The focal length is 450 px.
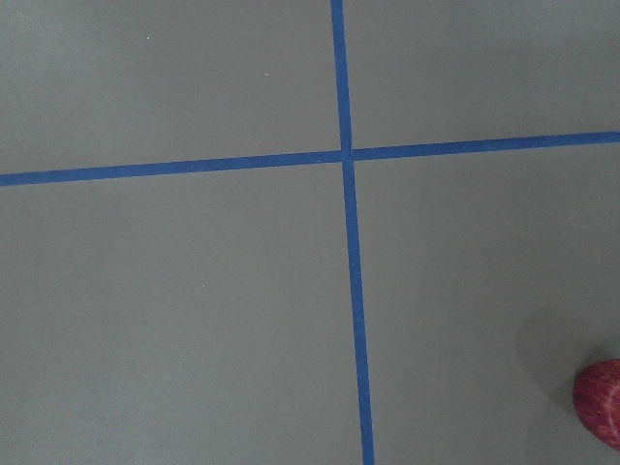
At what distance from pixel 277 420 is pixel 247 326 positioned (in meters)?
0.087

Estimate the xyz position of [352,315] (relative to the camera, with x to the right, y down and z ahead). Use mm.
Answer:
(36, 70, 389)

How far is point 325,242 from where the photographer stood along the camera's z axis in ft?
1.266

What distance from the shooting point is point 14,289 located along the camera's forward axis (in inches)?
15.33

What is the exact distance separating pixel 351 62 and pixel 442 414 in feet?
1.026

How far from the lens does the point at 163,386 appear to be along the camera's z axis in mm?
393

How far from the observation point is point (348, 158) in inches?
15.05

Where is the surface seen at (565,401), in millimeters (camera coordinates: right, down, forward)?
(223, 146, 391)

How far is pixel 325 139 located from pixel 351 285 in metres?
0.126

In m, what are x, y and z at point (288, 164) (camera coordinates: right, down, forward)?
(-0.019, -0.060, 0.383)

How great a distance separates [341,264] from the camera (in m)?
0.387

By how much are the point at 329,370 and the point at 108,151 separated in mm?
268

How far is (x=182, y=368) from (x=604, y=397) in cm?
35.0

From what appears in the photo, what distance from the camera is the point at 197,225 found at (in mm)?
386

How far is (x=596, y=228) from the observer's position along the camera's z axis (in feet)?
1.258

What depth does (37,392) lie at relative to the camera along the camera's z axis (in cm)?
39.4

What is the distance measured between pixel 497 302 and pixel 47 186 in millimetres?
399

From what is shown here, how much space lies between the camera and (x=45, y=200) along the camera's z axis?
0.386 metres
